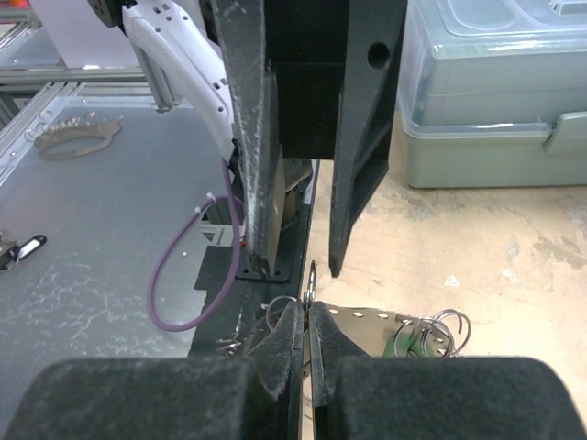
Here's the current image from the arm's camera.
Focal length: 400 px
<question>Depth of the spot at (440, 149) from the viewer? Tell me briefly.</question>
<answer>That's 490 millimeters.</answer>
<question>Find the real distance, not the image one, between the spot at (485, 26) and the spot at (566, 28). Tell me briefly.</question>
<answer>Best guess: 81 millimeters.</answer>
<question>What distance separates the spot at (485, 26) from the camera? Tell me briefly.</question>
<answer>Somewhere near 420 millimeters.</answer>
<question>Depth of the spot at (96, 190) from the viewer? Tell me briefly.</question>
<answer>The spot at (96, 190) sits about 621 millimeters away.</answer>
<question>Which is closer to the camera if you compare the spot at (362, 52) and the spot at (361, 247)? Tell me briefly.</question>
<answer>The spot at (362, 52) is closer.</answer>
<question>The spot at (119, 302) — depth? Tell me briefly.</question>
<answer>It's 487 millimeters away.</answer>
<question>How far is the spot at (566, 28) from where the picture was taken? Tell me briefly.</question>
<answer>Its depth is about 403 millimeters.</answer>
